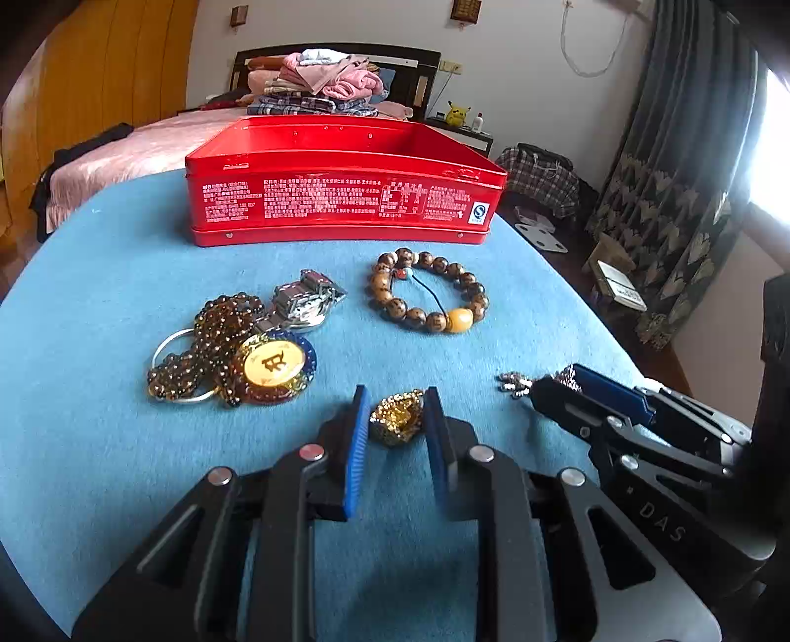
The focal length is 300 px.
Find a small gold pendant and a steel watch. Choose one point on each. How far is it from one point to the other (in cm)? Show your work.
Small gold pendant: pixel (398, 417), depth ≈ 11.5 cm
Steel watch: pixel (306, 301), depth ≈ 14.6 cm
Difference across the image ≈ 6.5 cm
Depth difference = 14.6 − 11.5 = 3.1 cm
Total distance = √(difference across the image² + depth difference²) = √(6.5² + 3.1²) = 7.2 cm
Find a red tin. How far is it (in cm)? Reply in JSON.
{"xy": [346, 197], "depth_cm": 19.2}
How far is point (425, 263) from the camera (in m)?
0.202
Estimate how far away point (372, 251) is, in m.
0.211
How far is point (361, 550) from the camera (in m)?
0.081
